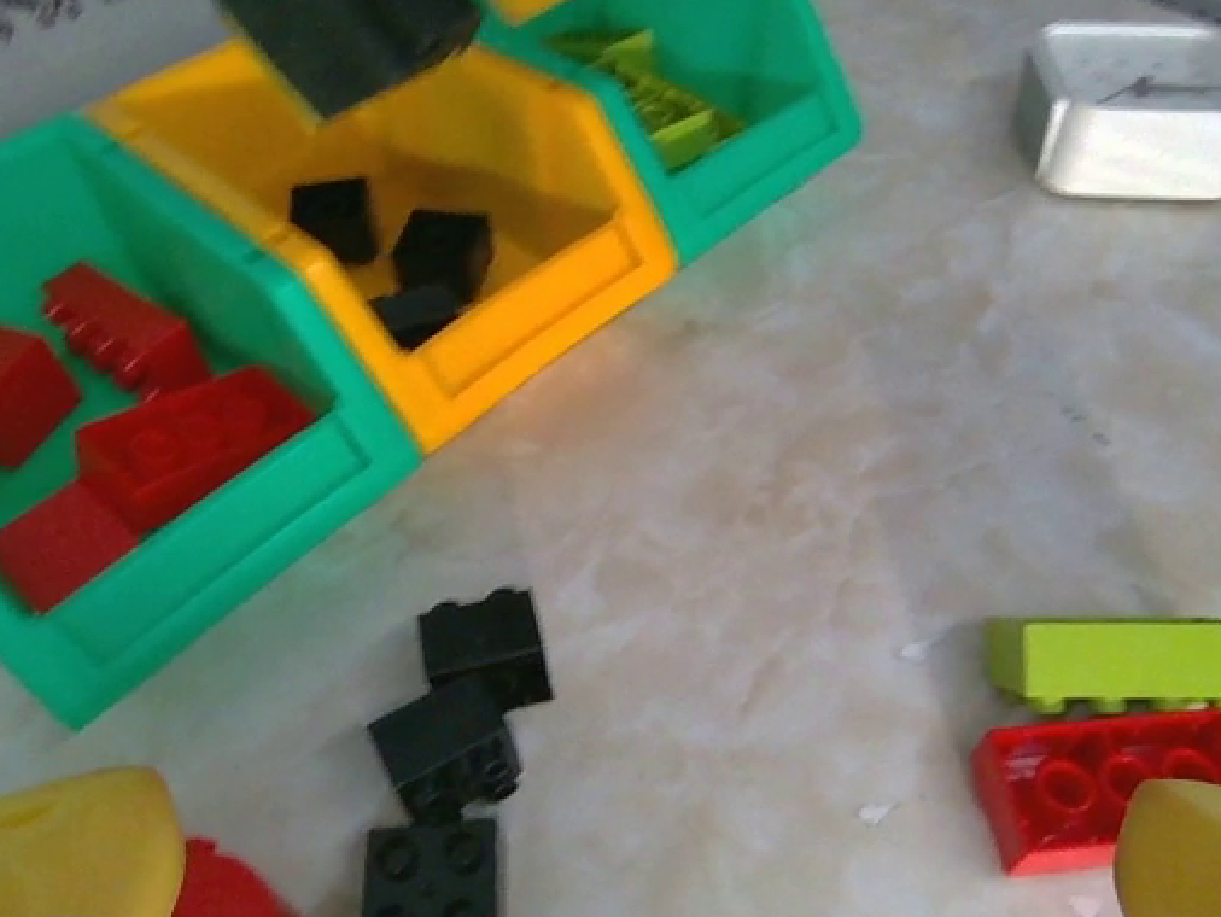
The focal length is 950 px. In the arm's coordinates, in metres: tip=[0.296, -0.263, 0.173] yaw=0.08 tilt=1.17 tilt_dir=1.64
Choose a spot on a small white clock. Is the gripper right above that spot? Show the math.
Small white clock: pixel (1132, 109)
Where the gripper would land: below the image
Offset right in the image ~ 0.201 m
Offset up in the image ~ 0.334 m
Image right, in the arm's axes = (cos(yaw), sin(yaw)) = (cos(0.08), sin(0.08)) = (0.997, 0.080)
Image up, in the arm's axes = (-sin(yaw), cos(yaw)) = (-0.080, 0.997)
Move = offset right * image right + offset up * image up = 0.201 * (0.997, 0.080) + 0.334 * (-0.080, 0.997) = (0.174, 0.349) m
Target = tip + move = (0.296, -0.263) + (0.174, 0.349) = (0.470, 0.086) m
Length of the move = sqrt(0.174**2 + 0.349**2) = 0.390 m
Lined up (within 0.02 m)? 0.390 >= 0.02, so no
